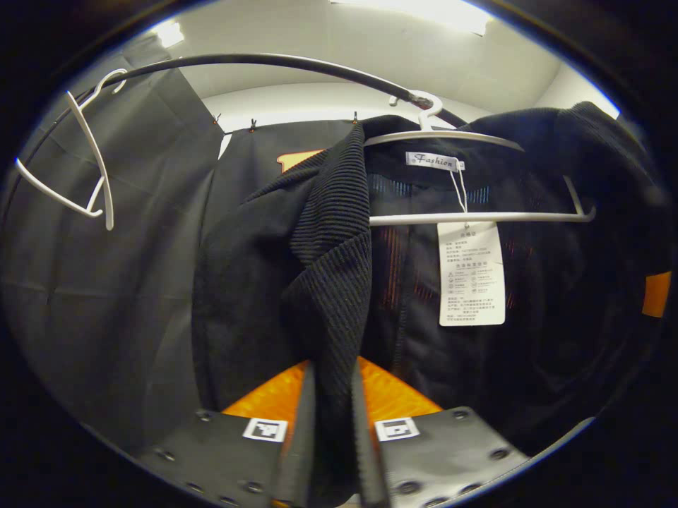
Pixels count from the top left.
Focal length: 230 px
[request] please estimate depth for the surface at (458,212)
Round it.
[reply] It's about 17 cm away.
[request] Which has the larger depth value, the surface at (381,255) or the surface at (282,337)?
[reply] The farther one is the surface at (381,255).
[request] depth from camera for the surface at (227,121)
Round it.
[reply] Somewhere near 117 cm.
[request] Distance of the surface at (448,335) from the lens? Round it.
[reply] Maybe 14 cm.
